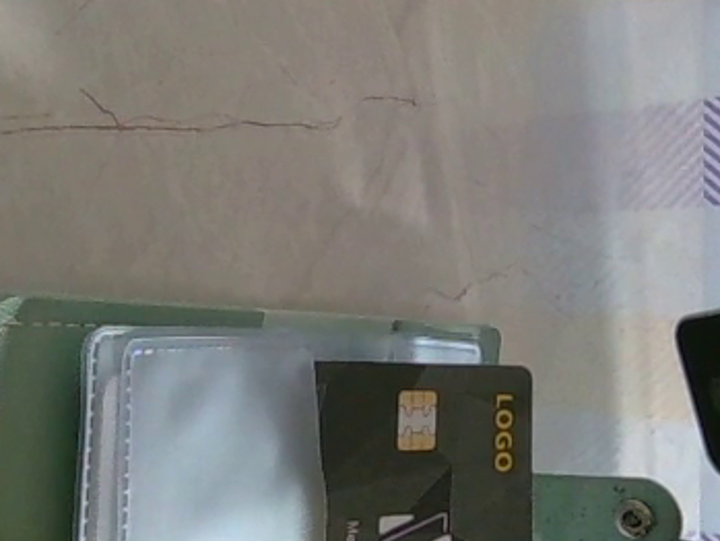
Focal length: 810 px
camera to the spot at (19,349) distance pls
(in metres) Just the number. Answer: 0.090
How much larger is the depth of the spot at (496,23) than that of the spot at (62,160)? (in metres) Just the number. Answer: 0.142
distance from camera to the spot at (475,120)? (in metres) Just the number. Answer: 0.231
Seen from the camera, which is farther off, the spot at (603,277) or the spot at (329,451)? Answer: spot at (603,277)
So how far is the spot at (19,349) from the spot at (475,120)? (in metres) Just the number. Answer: 0.165
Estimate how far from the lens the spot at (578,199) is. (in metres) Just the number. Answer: 0.324
